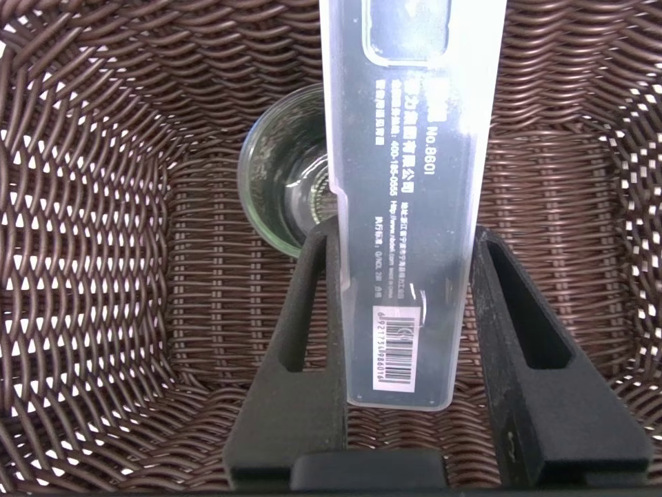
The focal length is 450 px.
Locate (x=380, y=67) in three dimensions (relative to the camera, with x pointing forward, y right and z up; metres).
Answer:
(0.118, 0.013, 0.048)

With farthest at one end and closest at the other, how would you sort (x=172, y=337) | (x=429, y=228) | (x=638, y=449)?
1. (x=172, y=337)
2. (x=429, y=228)
3. (x=638, y=449)

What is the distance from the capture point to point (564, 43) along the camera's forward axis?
17.2 cm

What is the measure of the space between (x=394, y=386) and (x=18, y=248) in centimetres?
15.2

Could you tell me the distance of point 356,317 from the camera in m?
0.155

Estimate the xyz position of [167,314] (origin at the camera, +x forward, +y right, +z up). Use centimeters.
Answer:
(24.0, -8.5, -3.5)

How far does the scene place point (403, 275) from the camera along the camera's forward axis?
145mm

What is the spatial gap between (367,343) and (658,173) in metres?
0.150

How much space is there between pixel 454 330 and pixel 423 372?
21 mm

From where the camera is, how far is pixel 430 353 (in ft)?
0.516

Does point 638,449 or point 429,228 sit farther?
point 429,228

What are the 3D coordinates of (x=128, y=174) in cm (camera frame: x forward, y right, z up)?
(22.6, -9.8, 3.6)

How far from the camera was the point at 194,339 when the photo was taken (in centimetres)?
23.6

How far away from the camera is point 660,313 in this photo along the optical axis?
182mm

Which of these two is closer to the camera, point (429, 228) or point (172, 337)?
point (429, 228)

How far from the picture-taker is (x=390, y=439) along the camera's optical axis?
0.595 feet

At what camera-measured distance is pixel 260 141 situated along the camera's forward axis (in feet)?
0.615

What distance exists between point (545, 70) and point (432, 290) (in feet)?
0.382

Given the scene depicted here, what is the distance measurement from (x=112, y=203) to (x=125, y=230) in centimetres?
1.5

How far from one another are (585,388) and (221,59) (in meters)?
0.181

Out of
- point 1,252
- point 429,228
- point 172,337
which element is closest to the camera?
point 429,228

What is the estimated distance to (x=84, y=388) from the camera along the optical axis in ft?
0.634

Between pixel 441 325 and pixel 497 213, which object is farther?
pixel 497 213
